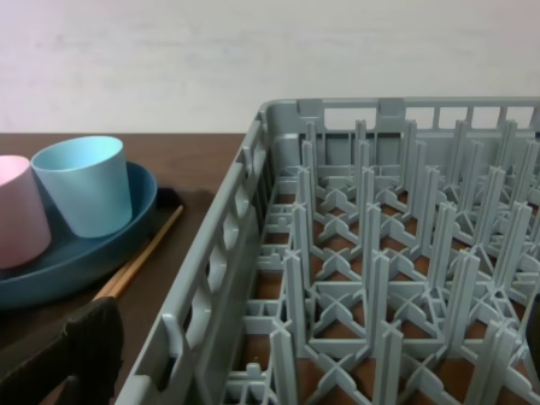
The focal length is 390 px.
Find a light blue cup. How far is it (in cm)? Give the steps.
Position in the image: (100, 198)
Opposite edges: (74, 138), (92, 237)
Size in the image = sqrt((92 - 74)**2 + (237 - 138)**2) = 101 px
Real size ~ 9.8 cm
Distance from the camera = focal length * real size / size in the image = 390 * 9.8 / 101 = 37.8 cm
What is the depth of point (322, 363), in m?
0.260
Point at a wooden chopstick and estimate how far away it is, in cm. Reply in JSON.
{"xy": [124, 274], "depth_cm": 33.6}
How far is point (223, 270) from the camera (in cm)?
25.7
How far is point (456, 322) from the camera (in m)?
0.260
